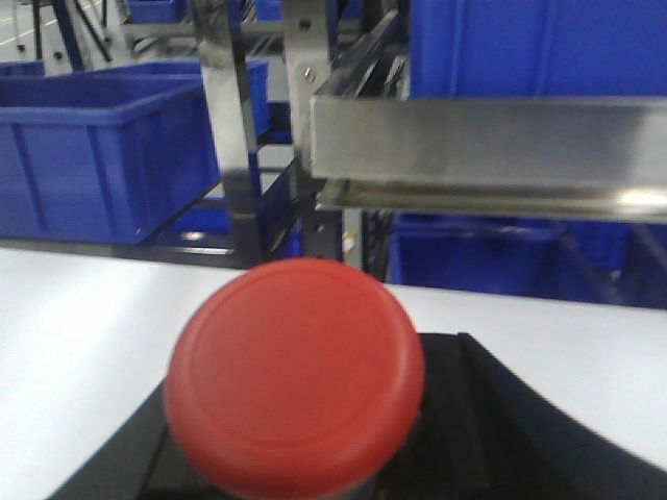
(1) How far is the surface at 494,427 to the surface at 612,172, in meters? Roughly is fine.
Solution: 0.41m
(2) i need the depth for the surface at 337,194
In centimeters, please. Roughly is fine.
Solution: 49cm
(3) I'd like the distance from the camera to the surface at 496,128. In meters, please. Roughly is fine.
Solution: 0.42m
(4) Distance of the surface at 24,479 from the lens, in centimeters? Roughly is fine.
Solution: 35cm
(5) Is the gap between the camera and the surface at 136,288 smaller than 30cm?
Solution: no
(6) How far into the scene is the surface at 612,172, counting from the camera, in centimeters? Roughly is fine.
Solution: 42cm
